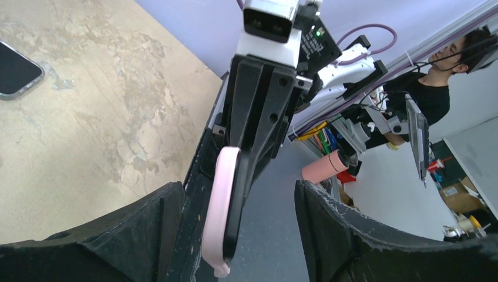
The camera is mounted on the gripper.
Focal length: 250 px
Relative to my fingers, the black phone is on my left.
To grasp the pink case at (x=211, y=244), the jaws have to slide left.
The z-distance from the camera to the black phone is 34.4 centimeters.
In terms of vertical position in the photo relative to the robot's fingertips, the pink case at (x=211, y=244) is further down.
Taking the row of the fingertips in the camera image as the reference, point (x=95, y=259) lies below it.
